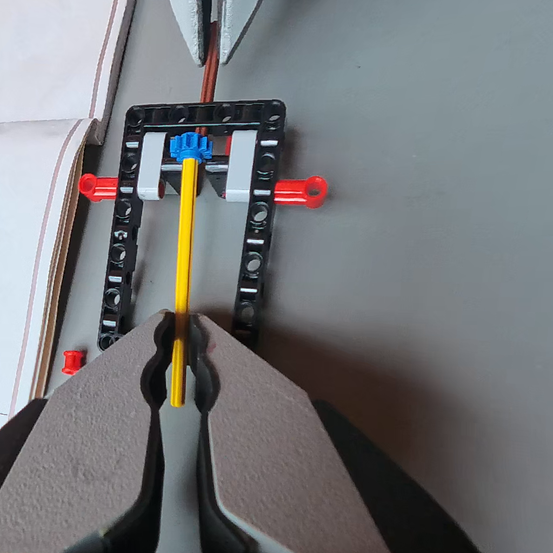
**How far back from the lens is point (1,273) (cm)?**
Estimated at 15.9 centimeters.

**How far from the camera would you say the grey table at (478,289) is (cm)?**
Approximately 15.5 centimeters.

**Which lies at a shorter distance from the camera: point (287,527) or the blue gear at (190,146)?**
That's point (287,527).

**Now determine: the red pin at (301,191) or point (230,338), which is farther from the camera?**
The red pin at (301,191) is the more distant one.

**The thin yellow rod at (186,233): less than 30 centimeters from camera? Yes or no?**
Yes.

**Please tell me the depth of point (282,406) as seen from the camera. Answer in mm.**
Approximately 93 millimeters.

